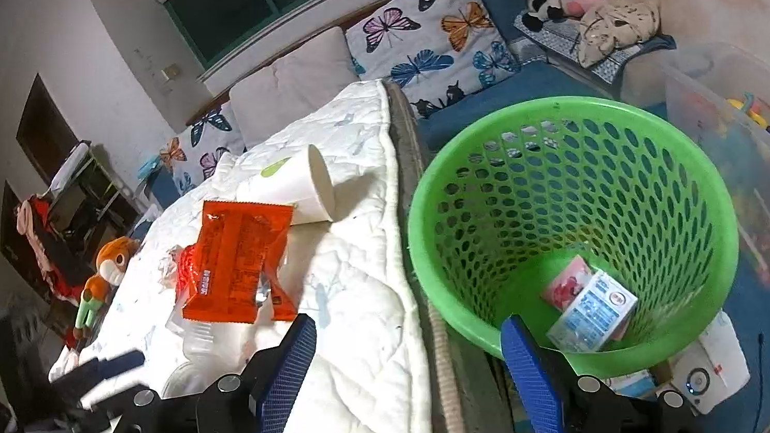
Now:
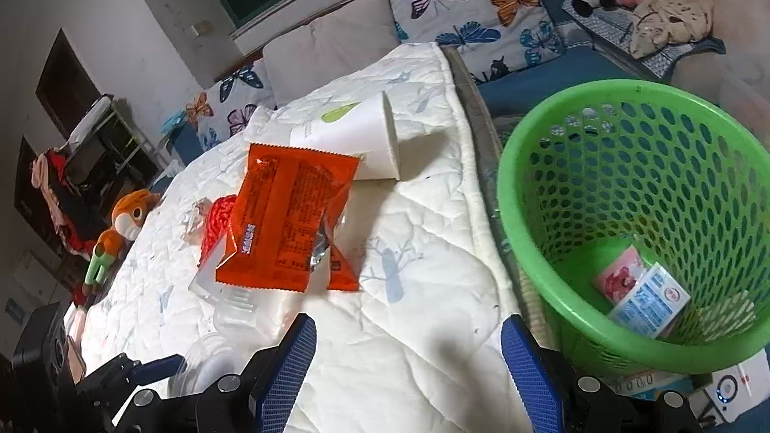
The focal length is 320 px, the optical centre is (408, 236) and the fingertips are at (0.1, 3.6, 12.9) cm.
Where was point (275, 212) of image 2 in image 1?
[225, 258]
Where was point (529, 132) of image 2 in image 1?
[443, 165]
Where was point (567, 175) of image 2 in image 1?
[496, 198]
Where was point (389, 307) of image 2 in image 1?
[319, 333]
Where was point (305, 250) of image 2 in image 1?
[251, 289]
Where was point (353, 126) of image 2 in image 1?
[286, 179]
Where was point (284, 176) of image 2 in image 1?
[231, 227]
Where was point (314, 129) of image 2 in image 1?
[255, 184]
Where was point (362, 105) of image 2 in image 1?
[292, 160]
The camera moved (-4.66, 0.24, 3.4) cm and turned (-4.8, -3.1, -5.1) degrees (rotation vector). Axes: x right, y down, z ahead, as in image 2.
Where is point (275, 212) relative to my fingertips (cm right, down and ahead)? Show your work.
Match in image 1: (225, 258)
Lens distortion: too large to triangulate
Estimated depth ≈ 20.2 cm
Right of the camera ≈ -8.9 cm
Down from the camera ≈ -1.6 cm
From the fingertips = (right, down, depth) - fingertips = (-8.9, -1.6, 20.2) - (0.1, 3.6, 12.9) = (-9.0, -5.2, 7.3) cm
Between the fingers? no
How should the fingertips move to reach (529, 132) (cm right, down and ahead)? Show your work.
Match in image 1: (443, 165)
Lens distortion: too large to triangulate
Estimated depth ≈ 23.9 cm
Right of the camera ≈ 9.9 cm
Down from the camera ≈ -8.5 cm
From the fingertips = (right, down, depth) - fingertips = (9.9, -8.5, 23.9) - (0.1, 3.6, 12.9) = (9.8, -12.1, 11.0) cm
Between the fingers? no
